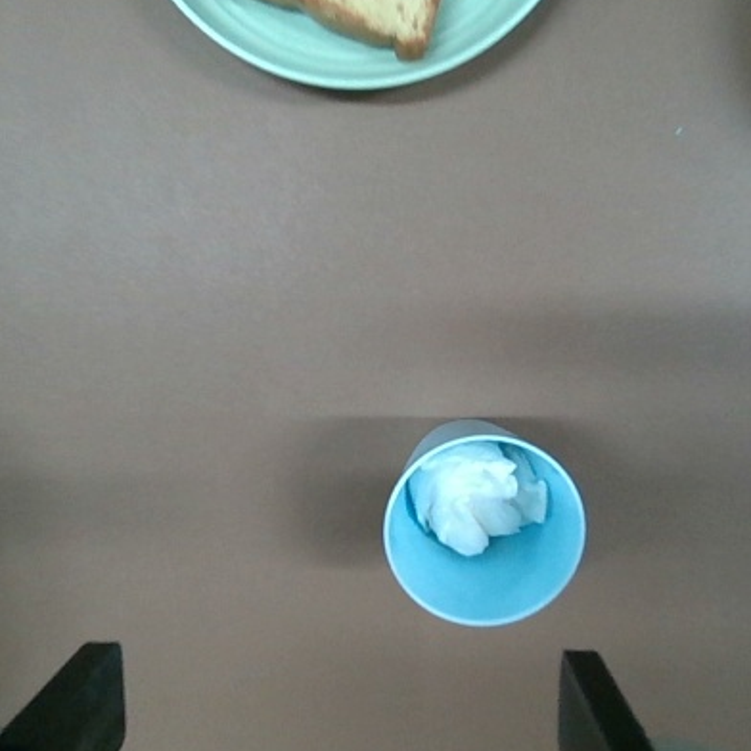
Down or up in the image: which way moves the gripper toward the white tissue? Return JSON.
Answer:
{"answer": "up"}
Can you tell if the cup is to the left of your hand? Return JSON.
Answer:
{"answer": false}
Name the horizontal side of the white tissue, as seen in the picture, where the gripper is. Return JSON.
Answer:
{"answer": "left"}
